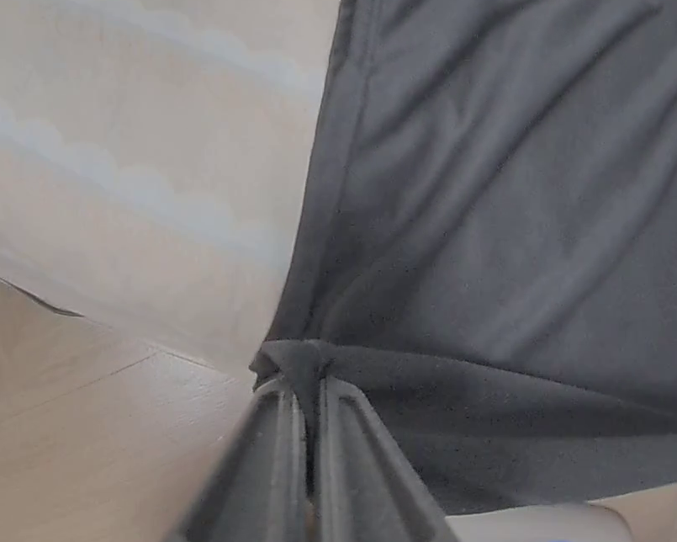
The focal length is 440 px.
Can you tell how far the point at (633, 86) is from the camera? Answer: approx. 235 mm
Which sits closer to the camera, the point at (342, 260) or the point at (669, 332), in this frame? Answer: the point at (342, 260)
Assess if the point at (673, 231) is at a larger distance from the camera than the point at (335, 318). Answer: yes
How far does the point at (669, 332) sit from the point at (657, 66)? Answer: approx. 177 mm
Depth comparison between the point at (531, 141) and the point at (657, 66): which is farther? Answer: the point at (657, 66)
